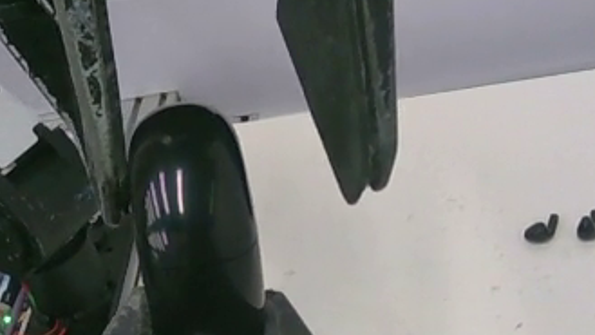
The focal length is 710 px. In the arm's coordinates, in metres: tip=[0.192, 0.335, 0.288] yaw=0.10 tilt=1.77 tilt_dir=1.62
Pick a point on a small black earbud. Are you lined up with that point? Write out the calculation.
Small black earbud: pixel (539, 232)
Where the gripper would land if it went straight down: (213, 303)
Error right in the picture ≈ 0.176 m
Error up in the picture ≈ 0.277 m
Picture right, in the arm's axes = (cos(yaw), sin(yaw)) = (cos(0.10), sin(0.10)) = (0.995, 0.100)
Picture up, in the arm's axes = (-sin(yaw), cos(yaw)) = (-0.100, 0.995)
Move = error right · picture right + error up · picture up = 0.176 · (0.995, 0.100) + 0.277 · (-0.100, 0.995) = (0.147, 0.293) m
Target = tip + move = (0.192, 0.335) + (0.147, 0.293) = (0.339, 0.628) m
Length of the move = √(0.147² + 0.293²) = 0.328 m
Lined up (within 0.02 m)? 0.328 ≥ 0.02, so no
